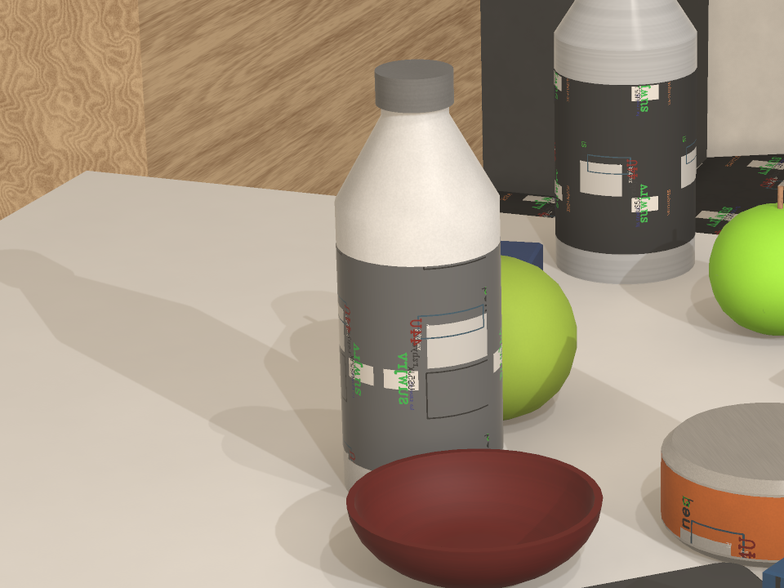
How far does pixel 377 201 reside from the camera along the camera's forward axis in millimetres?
1051

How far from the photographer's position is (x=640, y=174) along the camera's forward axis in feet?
4.303

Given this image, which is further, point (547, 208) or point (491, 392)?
point (547, 208)

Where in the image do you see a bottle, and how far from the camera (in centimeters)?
(417, 281), 105.2 centimeters

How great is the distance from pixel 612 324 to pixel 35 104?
1.090 meters

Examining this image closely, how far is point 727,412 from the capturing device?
108.0cm

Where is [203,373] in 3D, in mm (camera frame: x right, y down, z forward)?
(-83, 35, 1233)

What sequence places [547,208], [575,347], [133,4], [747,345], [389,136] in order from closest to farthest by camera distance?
[389,136] < [575,347] < [747,345] < [133,4] < [547,208]

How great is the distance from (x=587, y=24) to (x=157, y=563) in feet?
1.265

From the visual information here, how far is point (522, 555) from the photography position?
988 mm

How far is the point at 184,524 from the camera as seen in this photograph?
1079 mm

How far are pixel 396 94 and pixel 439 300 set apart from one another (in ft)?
0.261

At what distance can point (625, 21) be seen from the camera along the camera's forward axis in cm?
129.5

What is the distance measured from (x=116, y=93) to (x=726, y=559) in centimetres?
129.0

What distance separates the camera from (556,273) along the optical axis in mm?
1347

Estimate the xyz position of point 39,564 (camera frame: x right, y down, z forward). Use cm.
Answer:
(-13.2, 10.2, 104.8)

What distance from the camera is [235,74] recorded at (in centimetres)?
239.1

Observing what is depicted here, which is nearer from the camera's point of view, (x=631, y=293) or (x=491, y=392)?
(x=491, y=392)
